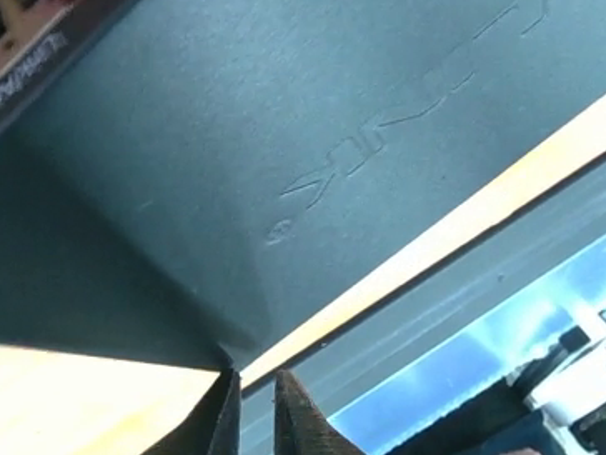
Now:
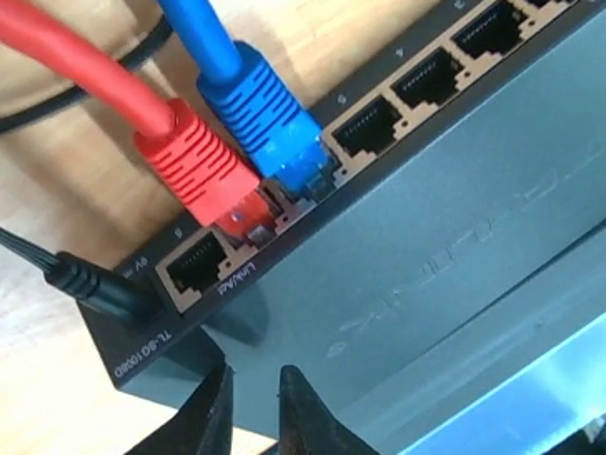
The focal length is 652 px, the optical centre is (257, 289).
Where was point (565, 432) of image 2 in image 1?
[491, 380]
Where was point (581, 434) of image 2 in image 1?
[503, 380]
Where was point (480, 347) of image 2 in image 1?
[440, 299]
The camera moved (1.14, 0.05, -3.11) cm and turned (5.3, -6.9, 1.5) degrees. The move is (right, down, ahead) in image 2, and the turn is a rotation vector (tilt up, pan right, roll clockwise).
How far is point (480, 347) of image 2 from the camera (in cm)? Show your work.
Same point in image 1: (440, 299)
Lens distortion: small
Corrected for the turn = (440, 299) rotated by (-5.3, 6.9, -1.5) degrees = (530, 355)
Shift in x = 530 - 480 = 50 px
Pixels from centre = 530 - 257 = 273 px
Depth = (focal length * move right - pixels from centre * move ahead) / shift = (652 * 1.14 - 273 * (-3.11)) / 50 = (743.28 - (-849.03)) / 50 = 1592.31 / 50 = 31.8 cm
